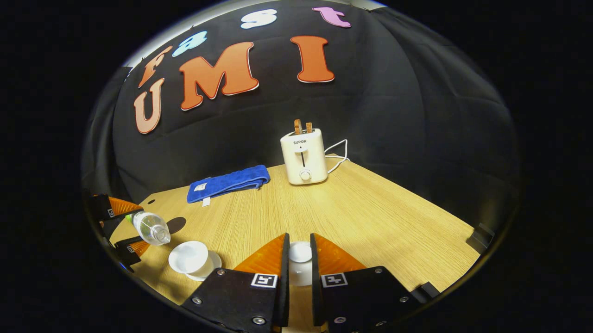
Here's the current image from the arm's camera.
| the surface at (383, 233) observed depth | 21.3 centimetres. |
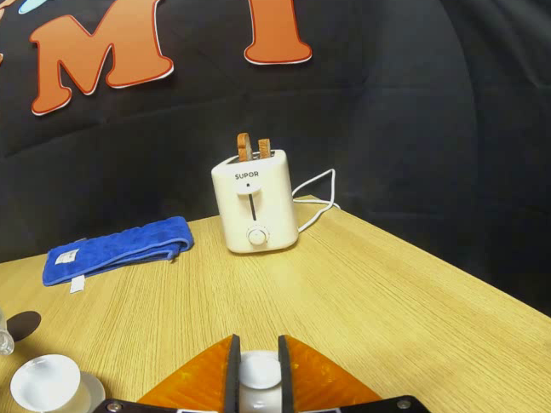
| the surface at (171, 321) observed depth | 30.9 centimetres. |
